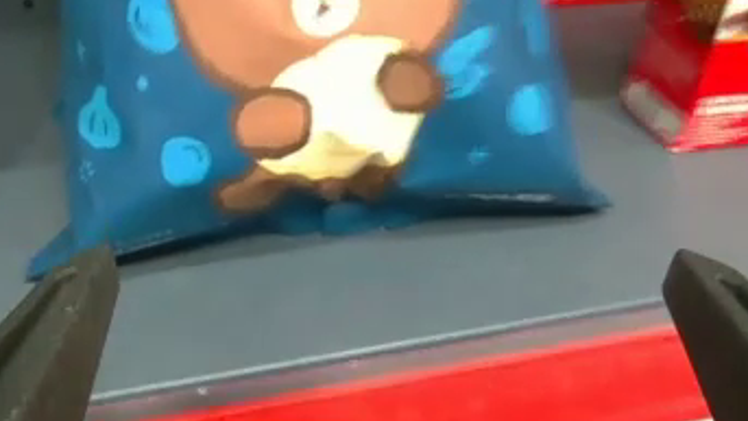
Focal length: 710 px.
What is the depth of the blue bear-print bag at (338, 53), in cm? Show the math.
True size ≈ 16.6 cm
Edges: (64, 85), (547, 30)
Apparent size = √((547 − 64)² + (85 − 30)²) = 486 px
Distance from the camera = focal length × true size ÷ apparent size = 710 × 16.6 ÷ 486 = 24.3 cm
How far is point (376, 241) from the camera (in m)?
0.267
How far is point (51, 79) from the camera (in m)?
0.370
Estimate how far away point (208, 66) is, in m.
0.220
